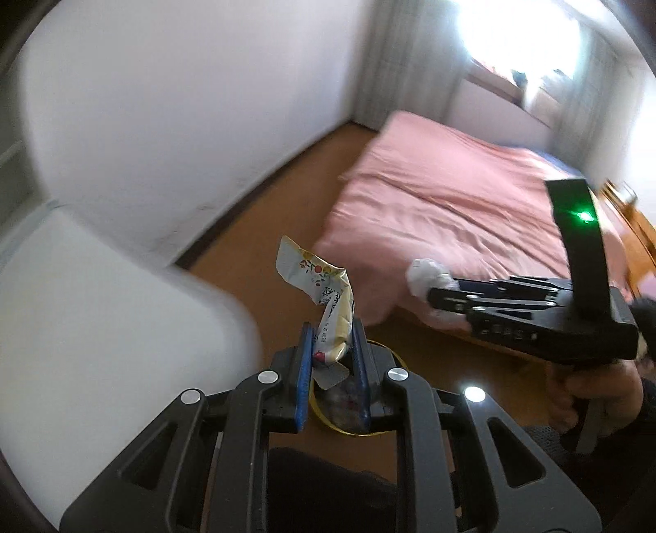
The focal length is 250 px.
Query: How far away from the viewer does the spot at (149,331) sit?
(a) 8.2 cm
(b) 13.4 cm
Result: (b)
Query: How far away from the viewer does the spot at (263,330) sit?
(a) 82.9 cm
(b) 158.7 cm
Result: (a)
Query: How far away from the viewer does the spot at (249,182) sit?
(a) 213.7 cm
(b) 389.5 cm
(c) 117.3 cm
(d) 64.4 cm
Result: (c)
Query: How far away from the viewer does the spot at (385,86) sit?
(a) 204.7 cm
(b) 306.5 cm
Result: (a)
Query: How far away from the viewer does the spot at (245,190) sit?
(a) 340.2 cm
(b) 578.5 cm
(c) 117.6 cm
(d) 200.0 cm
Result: (c)
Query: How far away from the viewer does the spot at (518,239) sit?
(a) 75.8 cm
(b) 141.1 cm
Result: (a)
